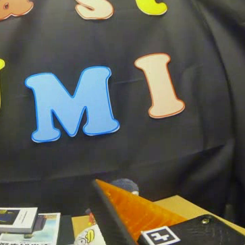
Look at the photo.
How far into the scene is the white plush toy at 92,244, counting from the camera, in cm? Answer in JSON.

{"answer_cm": 47.2}

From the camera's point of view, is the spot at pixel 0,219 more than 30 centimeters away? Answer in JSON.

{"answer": true}

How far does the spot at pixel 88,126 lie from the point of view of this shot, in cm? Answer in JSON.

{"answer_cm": 87.3}

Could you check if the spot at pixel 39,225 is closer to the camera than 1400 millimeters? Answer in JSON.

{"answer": true}

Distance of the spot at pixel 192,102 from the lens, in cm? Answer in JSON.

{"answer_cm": 95.9}

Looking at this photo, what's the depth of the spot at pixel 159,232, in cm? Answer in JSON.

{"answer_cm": 8.8}

